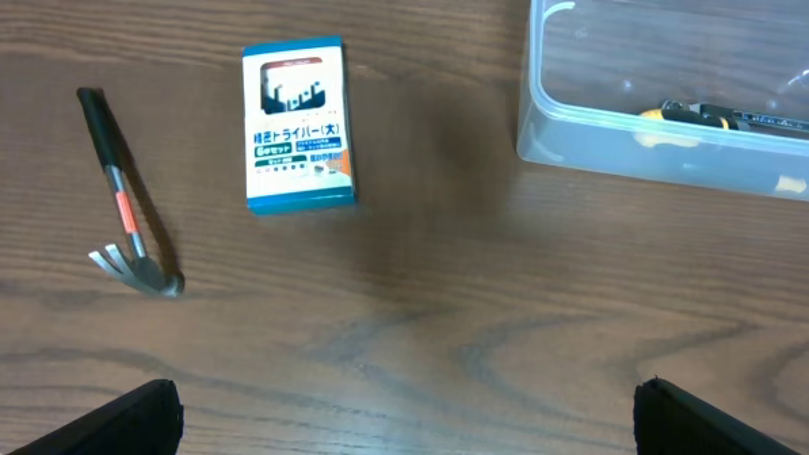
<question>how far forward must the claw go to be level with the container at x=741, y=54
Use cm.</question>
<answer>32.8 centimetres.</answer>
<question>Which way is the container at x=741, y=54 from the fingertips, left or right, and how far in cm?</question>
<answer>Right by 26.8 centimetres.</answer>
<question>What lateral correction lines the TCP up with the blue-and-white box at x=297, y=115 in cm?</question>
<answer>Left by 9.2 centimetres.</answer>
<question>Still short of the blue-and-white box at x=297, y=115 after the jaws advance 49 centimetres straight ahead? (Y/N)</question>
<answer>N.</answer>
